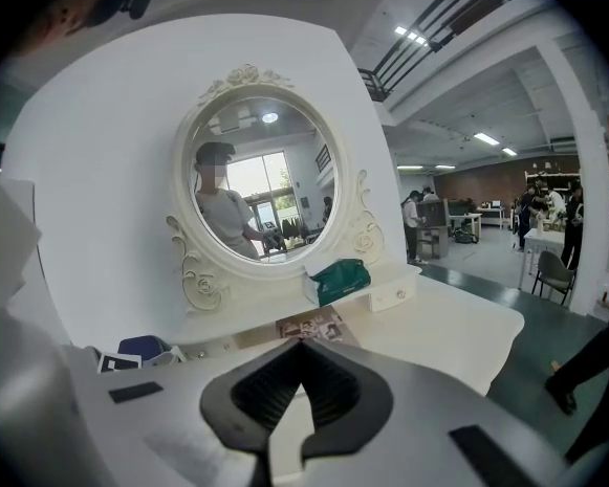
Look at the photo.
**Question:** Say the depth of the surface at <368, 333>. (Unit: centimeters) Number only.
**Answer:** 32.7

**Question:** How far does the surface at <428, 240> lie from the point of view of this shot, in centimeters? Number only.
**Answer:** 293.9

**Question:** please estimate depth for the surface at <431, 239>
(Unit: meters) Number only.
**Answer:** 2.867

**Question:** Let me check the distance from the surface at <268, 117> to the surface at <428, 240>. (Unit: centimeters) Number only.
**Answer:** 377.0

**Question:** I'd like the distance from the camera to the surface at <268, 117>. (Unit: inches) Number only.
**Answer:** 16.8

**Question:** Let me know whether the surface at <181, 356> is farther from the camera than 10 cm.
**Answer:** yes

